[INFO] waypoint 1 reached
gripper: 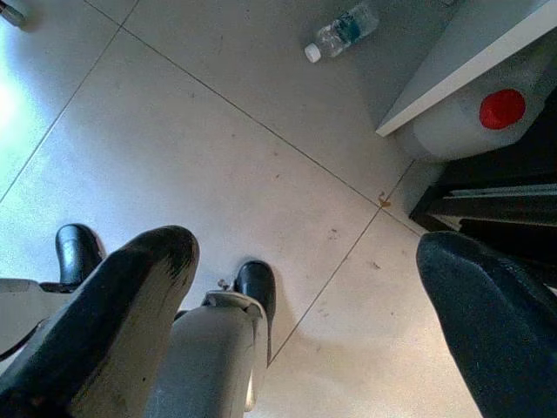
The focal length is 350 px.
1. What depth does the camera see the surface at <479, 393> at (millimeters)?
It's roughly 74 mm from the lens.
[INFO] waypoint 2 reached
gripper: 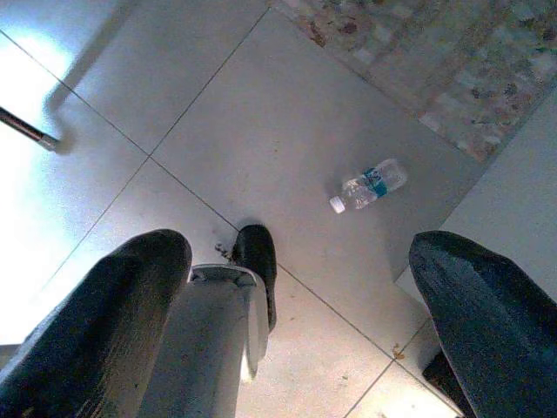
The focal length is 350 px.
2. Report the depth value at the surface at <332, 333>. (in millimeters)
The depth is 647 mm.
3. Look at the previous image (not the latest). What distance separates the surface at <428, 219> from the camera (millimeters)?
Somewhere near 631 mm.
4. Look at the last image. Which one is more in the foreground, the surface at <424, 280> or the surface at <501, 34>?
It looks like the surface at <424, 280> is nearer.
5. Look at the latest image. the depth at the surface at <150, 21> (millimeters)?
That's 646 mm.
